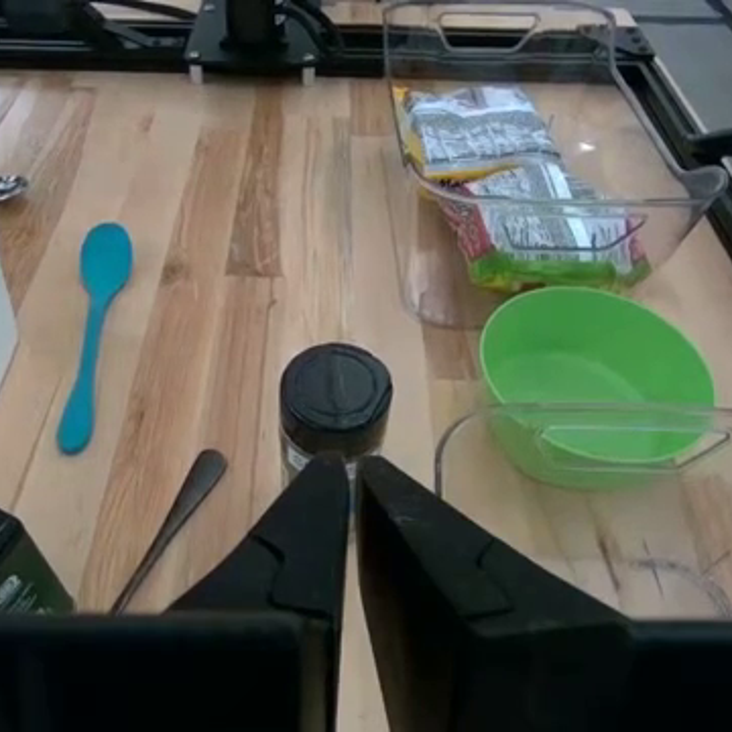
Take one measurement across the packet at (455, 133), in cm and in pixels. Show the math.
Actual size ≈ 11.1 cm
Opposite edges: (400, 135), (546, 132)
Apparent size = sqrt((546 - 400)^2 + (135 - 132)^2) = 146 px
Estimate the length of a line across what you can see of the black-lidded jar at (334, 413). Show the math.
Actual size ≈ 4.0 cm
Opposite edges: (281, 413), (387, 413)
Apparent size = 387 - 281 = 106 px
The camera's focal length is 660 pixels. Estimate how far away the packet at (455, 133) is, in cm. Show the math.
Distance = focal length * actual size / apparent size = 660 * 11.1 / 146 = 50.2 cm
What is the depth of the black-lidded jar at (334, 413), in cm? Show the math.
Distance = focal length * actual size / apparent size = 660 * 4.0 / 106 = 24.9 cm
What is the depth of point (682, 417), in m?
0.341
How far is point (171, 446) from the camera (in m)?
0.365
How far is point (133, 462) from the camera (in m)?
0.358
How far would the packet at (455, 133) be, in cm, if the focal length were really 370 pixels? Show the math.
Distance = focal length * actual size / apparent size = 370 * 11.1 / 146 = 28.1 cm
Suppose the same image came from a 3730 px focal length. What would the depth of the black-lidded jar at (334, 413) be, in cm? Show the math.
Distance = focal length * actual size / apparent size = 3730 * 4.0 / 106 = 140.8 cm
